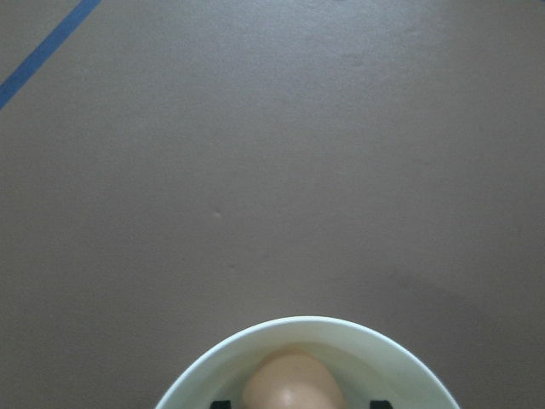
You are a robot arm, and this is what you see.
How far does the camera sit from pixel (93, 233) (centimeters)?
About 19.4 centimeters from the camera.
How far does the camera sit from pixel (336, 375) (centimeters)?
The depth is 17.1 centimeters.
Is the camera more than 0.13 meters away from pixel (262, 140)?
yes
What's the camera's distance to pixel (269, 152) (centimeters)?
22.0 centimeters.
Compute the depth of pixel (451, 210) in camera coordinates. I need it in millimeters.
Its depth is about 218 millimeters.
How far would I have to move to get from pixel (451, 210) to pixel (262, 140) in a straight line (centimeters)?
My estimate is 11.1 centimeters.
